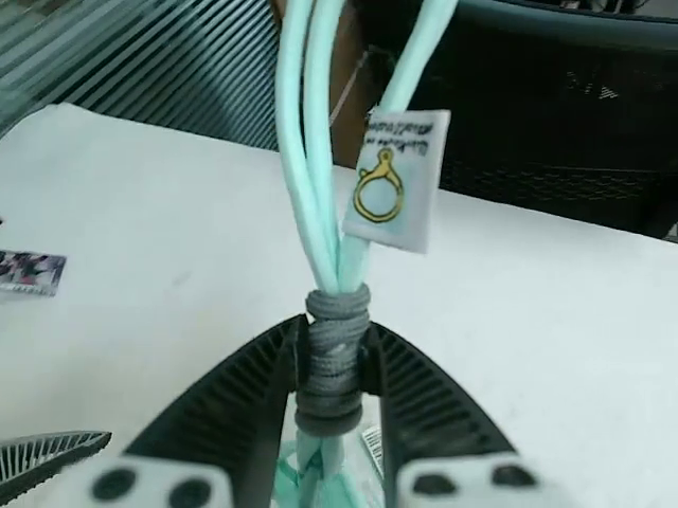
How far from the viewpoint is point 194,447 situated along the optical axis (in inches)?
3.31

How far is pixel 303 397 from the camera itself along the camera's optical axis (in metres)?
0.13

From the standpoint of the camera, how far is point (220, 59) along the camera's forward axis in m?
1.00

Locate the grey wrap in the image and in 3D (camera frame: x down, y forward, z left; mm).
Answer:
(337,365), at (30, 130, 3)

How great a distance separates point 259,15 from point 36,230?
29.46 inches

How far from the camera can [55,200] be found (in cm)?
56.7

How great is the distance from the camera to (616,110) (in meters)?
0.51

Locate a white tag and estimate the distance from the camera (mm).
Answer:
(395,180), 118 mm

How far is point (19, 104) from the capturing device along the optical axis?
667mm

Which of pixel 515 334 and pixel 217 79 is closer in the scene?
pixel 515 334

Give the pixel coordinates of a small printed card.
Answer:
(27, 270)

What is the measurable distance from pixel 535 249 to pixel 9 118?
70.3 cm

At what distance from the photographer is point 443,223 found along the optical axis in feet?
1.64

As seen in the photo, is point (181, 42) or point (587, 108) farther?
point (181, 42)

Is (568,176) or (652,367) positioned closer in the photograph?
(652,367)

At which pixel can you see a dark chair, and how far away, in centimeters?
(551, 94), 51.5 centimeters

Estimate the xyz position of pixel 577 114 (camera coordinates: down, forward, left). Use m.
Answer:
(-0.155, 0.533, -0.254)

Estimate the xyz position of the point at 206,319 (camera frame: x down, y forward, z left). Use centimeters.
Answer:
(6.2, 45.7, 13.7)

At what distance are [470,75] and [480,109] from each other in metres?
0.06

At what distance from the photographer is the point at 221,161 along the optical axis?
1.910 feet

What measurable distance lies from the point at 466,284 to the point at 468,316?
1.40 inches
